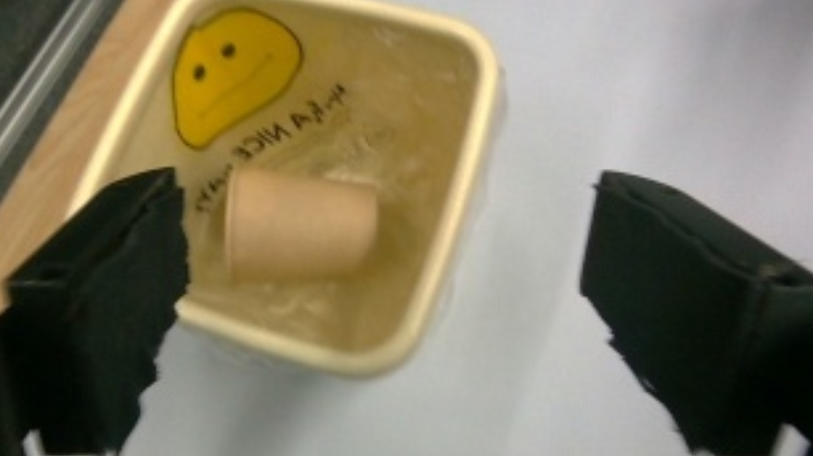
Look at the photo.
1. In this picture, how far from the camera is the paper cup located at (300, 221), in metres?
0.315 metres.
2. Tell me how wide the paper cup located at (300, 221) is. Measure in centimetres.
5.7 centimetres.
